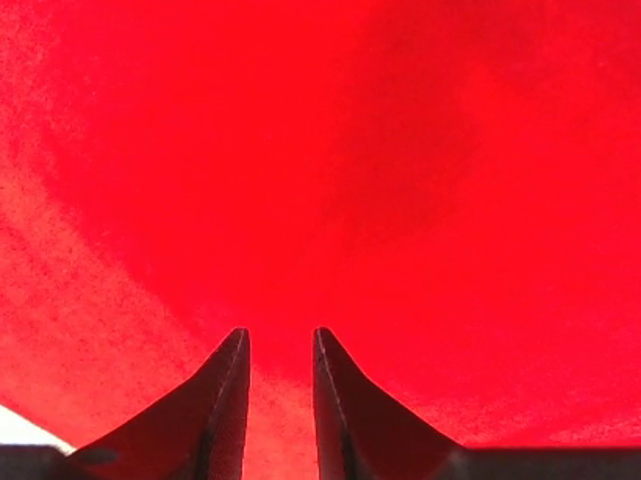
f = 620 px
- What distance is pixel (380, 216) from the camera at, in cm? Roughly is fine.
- It's about 13 centimetres away.
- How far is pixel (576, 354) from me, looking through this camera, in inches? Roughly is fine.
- Somewhere near 6 inches.
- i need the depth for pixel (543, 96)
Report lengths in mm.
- Pixel (543, 96) sits about 109 millimetres away.
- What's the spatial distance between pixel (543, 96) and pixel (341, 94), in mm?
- My estimate is 35 millimetres.
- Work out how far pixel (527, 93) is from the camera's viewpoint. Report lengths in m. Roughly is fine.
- I'd estimate 0.11 metres.
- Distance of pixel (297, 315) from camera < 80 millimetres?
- no
